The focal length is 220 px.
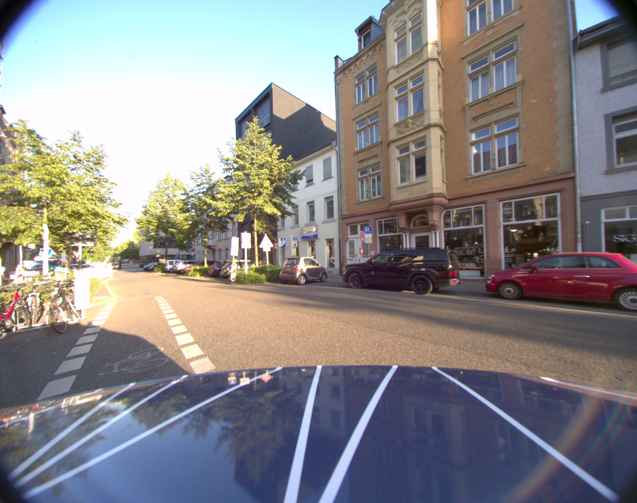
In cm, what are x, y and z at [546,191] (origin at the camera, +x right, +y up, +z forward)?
(947, 262, 935)

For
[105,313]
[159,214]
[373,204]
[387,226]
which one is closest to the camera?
[105,313]

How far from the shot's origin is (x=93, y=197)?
859cm

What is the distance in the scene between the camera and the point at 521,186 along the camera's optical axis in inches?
386

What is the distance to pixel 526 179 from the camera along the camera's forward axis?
9.76 meters

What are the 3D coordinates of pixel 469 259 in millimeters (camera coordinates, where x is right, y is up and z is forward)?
(9280, -349, 13851)

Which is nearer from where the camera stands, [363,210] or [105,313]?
[105,313]

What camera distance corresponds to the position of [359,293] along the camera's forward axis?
30.8ft

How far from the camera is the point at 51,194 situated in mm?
8152

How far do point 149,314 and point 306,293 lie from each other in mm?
5471

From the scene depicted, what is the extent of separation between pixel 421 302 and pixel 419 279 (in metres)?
1.06

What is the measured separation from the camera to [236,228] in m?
30.0

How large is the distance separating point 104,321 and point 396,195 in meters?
13.3

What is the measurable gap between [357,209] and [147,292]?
533 inches

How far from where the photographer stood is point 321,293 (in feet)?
31.8

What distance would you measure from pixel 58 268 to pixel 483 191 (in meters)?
25.8

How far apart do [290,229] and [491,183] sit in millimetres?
15535

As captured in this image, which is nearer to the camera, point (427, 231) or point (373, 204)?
point (427, 231)

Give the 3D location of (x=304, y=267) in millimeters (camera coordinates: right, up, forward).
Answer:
(-834, -741, 12302)

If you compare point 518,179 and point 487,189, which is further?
point 487,189

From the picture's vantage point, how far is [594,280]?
19.2 ft

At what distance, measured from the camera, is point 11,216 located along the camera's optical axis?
7501mm

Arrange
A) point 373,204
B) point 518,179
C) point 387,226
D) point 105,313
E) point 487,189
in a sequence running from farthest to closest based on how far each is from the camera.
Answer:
1. point 387,226
2. point 373,204
3. point 487,189
4. point 518,179
5. point 105,313
